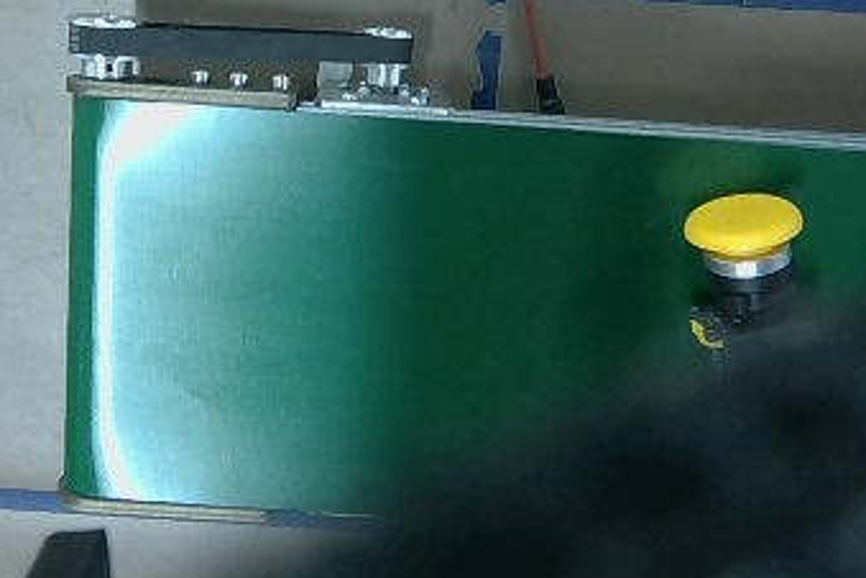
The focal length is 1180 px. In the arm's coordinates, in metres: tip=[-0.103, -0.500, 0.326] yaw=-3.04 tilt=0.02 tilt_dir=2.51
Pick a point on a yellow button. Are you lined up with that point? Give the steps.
Yellow button: pixel (747, 223)
Going straight down, the gripper lands at: (400, 194)
Gap right in the image ≈ 0.120 m
Gap up in the image ≈ -0.011 m
Image right, in the arm's axes = (cos(yaw), sin(yaw)) = (cos(-3.04), sin(-3.04)) = (-0.995, -0.101)
Image up, in the arm's axes = (-sin(yaw), cos(yaw)) = (0.101, -0.995)
Move = gap right × image right + gap up × image up = 0.120 × (-0.995, -0.101) + (-0.011) × (0.101, -0.995) = (-0.121, -0.001) m
Goal = tip + move = (-0.103, -0.500) + (-0.121, -0.001) = (-0.224, -0.501) m
Distance to move = √((-0.121)² + (-0.001)²) = 0.121 m
Lined up (within 0.02 m)? 0.121 ≥ 0.02, so no
